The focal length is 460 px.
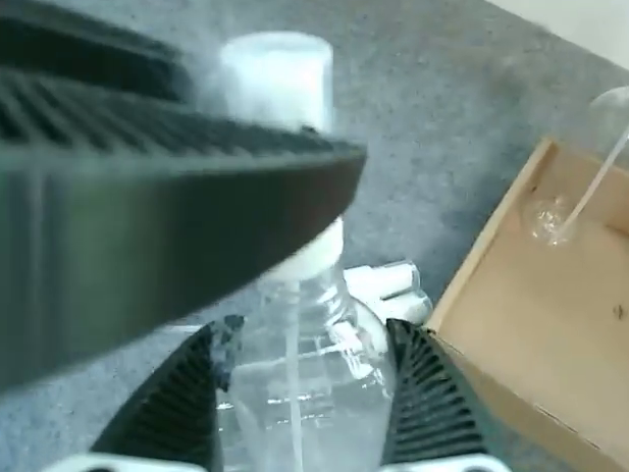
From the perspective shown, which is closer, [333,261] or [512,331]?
[333,261]

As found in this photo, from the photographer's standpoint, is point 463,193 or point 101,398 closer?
point 101,398

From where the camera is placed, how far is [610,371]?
230mm

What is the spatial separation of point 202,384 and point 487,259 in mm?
214

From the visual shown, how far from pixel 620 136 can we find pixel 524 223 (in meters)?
0.083

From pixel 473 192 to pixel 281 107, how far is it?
248 millimetres

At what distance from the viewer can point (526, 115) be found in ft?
1.131

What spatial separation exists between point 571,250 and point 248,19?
1.077 ft

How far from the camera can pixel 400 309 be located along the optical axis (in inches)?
9.07

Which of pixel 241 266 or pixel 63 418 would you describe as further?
pixel 63 418

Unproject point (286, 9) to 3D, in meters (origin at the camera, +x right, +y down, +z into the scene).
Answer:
(-0.025, -0.209, 0.429)

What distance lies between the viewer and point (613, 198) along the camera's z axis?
0.262m

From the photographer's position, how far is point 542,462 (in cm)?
20.7

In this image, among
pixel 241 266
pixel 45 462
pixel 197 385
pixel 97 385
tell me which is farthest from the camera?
pixel 97 385

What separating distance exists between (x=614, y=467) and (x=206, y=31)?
41.4 cm

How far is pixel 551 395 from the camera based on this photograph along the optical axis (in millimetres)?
223

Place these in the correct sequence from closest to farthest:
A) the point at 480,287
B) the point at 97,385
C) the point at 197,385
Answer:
the point at 197,385 → the point at 97,385 → the point at 480,287

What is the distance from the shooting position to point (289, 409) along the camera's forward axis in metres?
0.111

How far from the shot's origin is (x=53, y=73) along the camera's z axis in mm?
71

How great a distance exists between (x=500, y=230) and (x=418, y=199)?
0.054 metres

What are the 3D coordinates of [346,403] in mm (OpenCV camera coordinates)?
(8, 41, 111)

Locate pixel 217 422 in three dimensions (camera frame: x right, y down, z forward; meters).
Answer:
(-0.019, 0.037, 0.091)

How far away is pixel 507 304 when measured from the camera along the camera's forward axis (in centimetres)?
25.2
